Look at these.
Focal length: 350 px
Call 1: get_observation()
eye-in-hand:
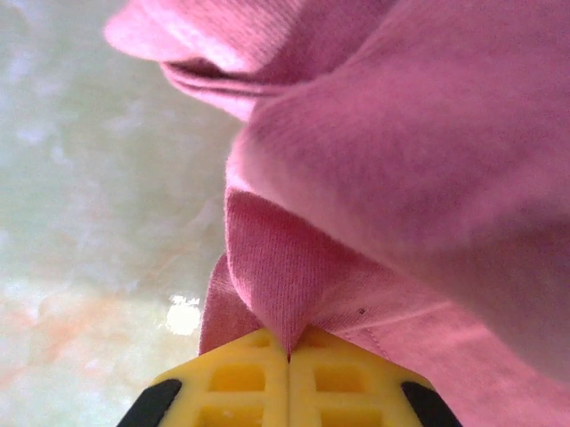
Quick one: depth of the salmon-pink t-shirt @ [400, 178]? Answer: I'd estimate 0.080 m.
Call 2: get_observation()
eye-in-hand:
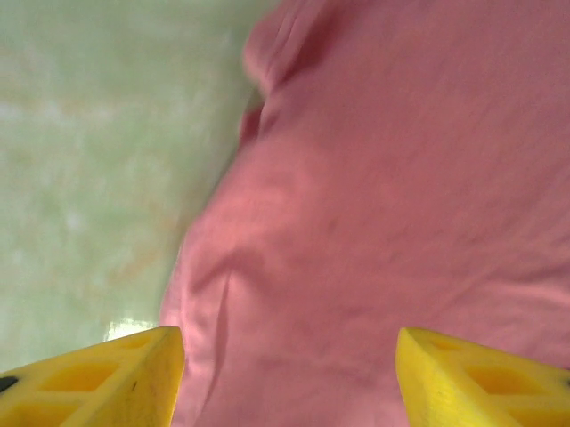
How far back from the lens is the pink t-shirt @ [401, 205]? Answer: 0.226 m from the camera.
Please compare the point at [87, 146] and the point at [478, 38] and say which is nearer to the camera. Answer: The point at [87, 146] is closer.
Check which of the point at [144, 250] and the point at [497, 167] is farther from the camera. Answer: I'd go with the point at [497, 167].
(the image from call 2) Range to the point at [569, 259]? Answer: 0.253 m, roughly.
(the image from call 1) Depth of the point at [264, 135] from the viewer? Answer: Close to 0.079 m.
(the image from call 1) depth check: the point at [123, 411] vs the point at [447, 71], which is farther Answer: The point at [123, 411] is further.
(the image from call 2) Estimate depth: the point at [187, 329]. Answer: Somewhere near 0.213 m.
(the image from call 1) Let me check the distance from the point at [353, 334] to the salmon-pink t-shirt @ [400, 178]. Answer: Approximately 0.048 m.
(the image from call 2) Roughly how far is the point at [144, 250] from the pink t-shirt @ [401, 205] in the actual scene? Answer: About 0.160 m, straight-line.
